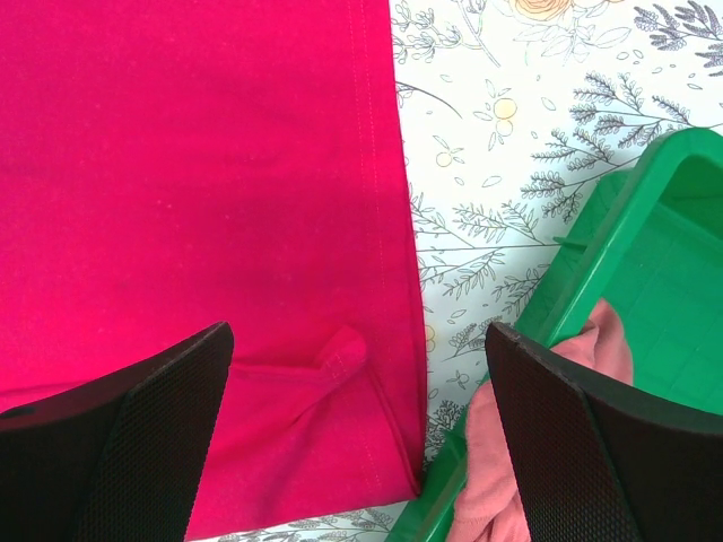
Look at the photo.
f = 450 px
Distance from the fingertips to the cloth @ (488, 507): 101 mm.
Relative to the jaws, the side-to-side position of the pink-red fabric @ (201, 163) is 82 mm left.
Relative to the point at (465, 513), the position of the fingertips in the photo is higher.
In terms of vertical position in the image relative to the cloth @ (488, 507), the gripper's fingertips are further up.
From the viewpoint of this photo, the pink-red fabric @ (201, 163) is 230 mm away.
